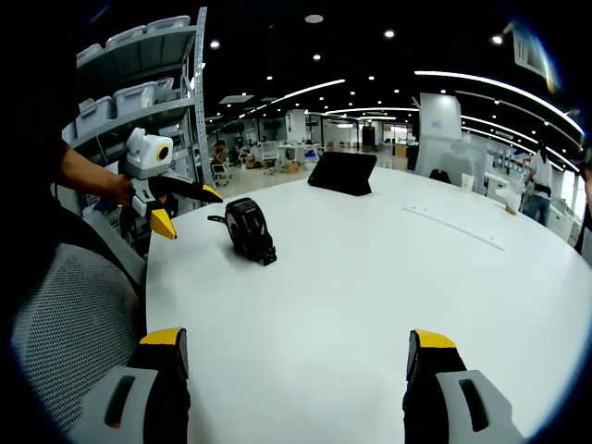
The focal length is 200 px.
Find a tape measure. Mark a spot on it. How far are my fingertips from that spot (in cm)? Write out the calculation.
Where the fingertips would meet: pixel (304, 323), depth ≈ 12.5 cm
Tape measure: pixel (247, 228), depth ≈ 27.6 cm
Ahead = object depth - fingertip depth = 27.6 - 12.5 = 15.1 cm
Right of the fingertips ≈ -7.8 cm
Down from the fingertips ≈ -7.1 cm
Distance = √(ahead² + right² + down²) = √(15.1² + (-7.8)² + (-7.1)²) = 18.4 cm
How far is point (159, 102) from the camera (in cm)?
119.8
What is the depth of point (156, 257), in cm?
31.0
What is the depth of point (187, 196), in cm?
30.2
